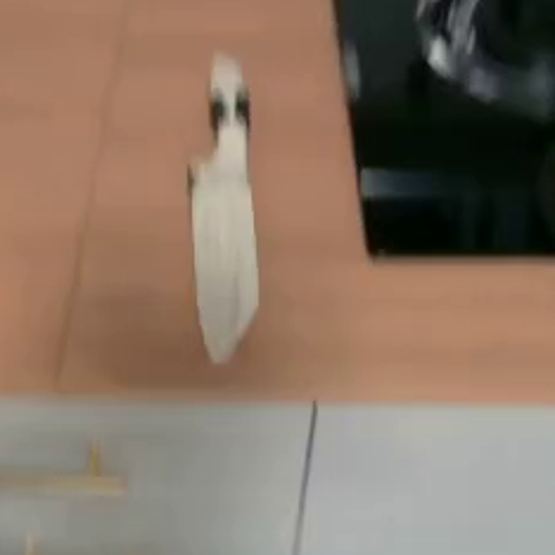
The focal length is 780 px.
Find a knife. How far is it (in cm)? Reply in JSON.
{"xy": [217, 174], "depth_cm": 55.9}
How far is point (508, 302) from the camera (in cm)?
50.0
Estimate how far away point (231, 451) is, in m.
0.585
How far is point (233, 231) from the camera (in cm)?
52.6
